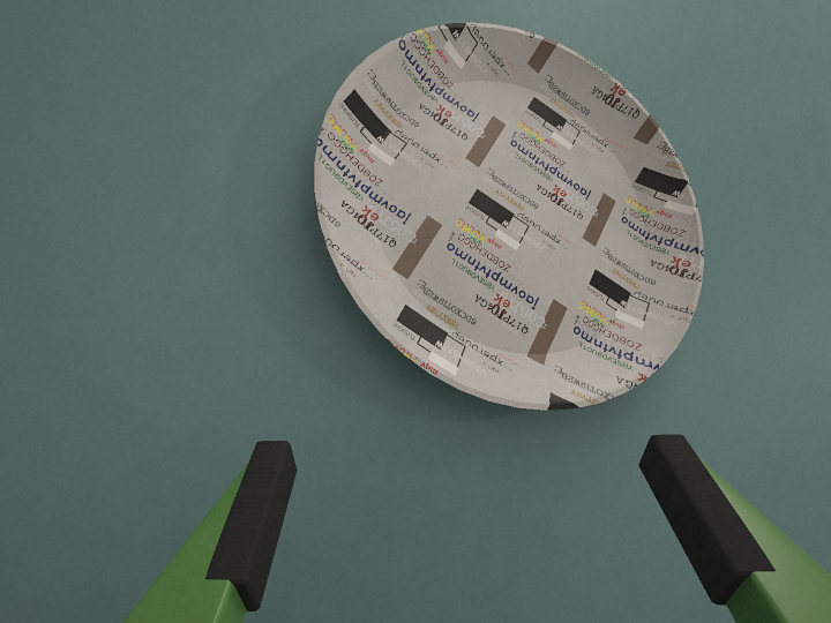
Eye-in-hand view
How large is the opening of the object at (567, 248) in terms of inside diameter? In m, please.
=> roughly 0.170 m
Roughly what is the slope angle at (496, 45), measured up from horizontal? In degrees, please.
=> roughly 29 deg
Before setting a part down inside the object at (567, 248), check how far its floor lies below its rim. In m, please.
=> roughly 0.010 m
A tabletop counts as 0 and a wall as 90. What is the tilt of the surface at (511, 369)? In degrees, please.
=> roughly 24 deg
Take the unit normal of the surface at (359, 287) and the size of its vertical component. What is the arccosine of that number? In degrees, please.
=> roughly 34 deg
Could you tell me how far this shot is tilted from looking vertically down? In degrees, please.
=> roughly 21 deg
